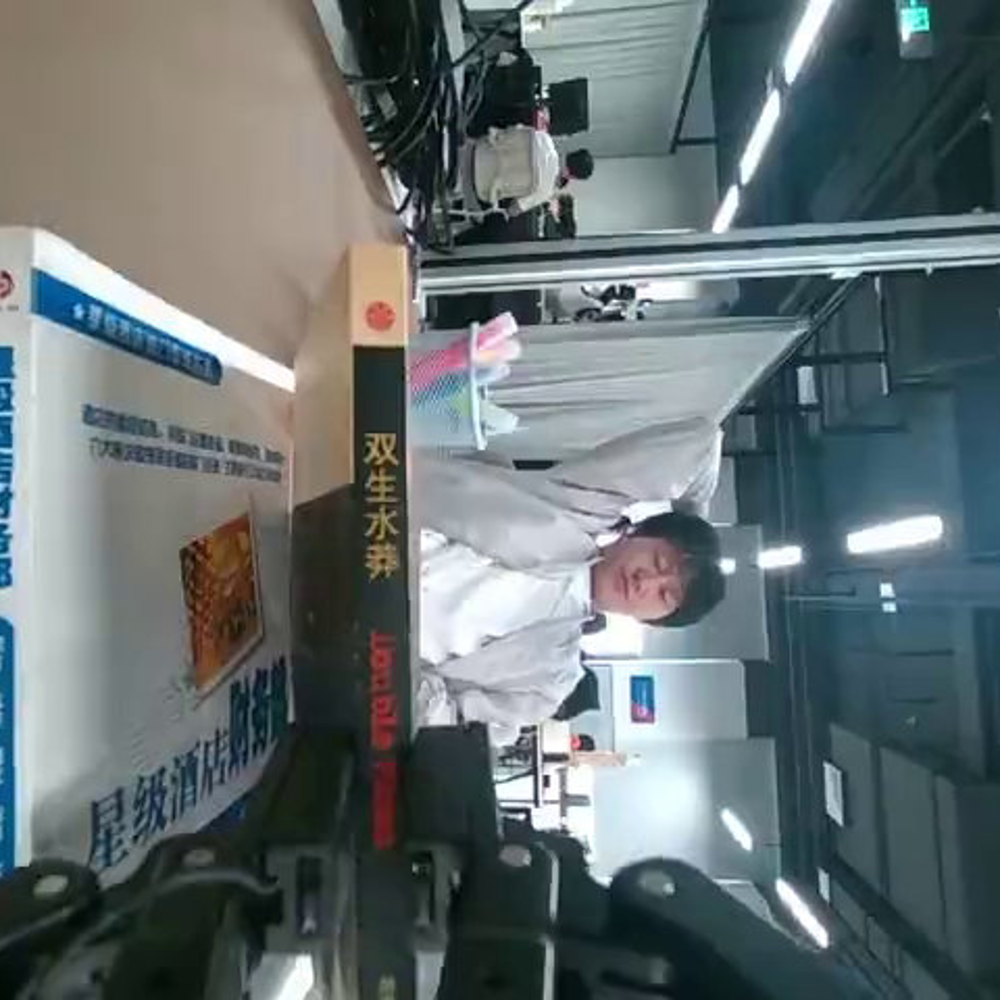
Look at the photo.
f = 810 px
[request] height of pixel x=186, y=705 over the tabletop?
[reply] 0.044 m
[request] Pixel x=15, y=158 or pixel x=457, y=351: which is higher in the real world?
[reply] Pixel x=457, y=351
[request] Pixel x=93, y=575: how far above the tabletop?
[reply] 0.045 m
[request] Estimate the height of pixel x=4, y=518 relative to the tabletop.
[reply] 0.041 m
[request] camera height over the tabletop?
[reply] 0.154 m
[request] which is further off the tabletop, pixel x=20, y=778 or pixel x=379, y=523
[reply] Pixel x=379, y=523
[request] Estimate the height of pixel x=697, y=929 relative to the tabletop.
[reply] 0.165 m
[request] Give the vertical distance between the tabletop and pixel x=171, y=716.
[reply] 0.044 m
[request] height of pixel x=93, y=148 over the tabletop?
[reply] 0.000 m
